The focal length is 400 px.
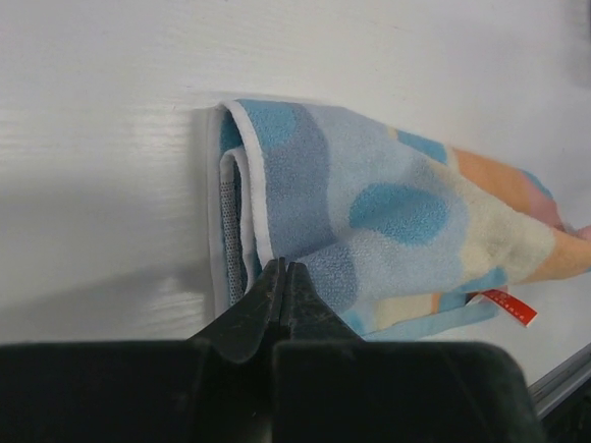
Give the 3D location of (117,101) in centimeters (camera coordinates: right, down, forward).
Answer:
(-7.1, -4.8, 15.8)

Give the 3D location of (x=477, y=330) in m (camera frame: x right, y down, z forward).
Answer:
(0.149, 0.089, 0.320)

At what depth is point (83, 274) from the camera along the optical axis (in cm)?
15.6

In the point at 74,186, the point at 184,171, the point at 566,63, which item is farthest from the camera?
the point at 566,63

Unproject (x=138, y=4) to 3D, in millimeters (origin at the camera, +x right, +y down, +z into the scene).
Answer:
(-64, -88, 160)

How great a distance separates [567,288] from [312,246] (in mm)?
390

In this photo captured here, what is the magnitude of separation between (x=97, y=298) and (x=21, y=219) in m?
0.041

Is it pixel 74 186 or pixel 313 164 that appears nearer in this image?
pixel 74 186

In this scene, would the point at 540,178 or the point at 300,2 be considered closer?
the point at 300,2

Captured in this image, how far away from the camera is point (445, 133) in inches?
11.00

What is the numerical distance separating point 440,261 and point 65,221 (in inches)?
6.61

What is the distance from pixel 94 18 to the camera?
0.151 m

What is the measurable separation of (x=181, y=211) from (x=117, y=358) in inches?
5.90

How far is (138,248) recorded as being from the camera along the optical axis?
167 mm

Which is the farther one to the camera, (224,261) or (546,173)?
(546,173)

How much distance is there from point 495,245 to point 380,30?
0.144 meters

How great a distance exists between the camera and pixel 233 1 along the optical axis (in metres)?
0.183

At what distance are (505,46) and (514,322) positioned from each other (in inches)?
9.57

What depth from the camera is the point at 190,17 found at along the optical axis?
6.77 inches

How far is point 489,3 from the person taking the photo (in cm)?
30.0

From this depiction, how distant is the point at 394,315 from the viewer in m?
0.236

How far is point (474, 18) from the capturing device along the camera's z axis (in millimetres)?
290

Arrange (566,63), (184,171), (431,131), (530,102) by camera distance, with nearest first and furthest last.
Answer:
(184,171)
(431,131)
(530,102)
(566,63)
